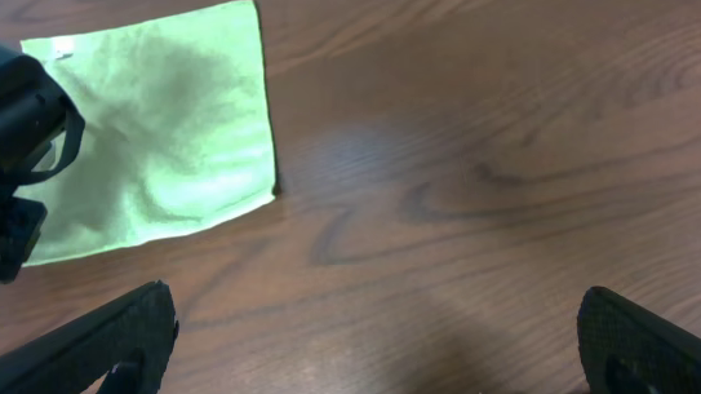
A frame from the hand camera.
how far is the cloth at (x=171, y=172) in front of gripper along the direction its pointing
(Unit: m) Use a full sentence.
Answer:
The forward distance from the fingertips along the approach axis to the cloth at (x=171, y=172) is 0.314 m.
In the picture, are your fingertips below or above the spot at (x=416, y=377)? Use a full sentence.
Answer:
The fingertips appear above the spot at (x=416, y=377) in the picture.
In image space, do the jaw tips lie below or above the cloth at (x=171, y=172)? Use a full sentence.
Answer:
The jaw tips appear below the cloth at (x=171, y=172) in the image.
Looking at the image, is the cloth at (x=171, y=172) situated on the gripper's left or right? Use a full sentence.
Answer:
To center on the cloth at (x=171, y=172), the arm must translate left.
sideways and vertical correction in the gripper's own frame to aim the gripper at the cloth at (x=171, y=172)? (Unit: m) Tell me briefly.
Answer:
Move 0.209 m left and 0.114 m down.
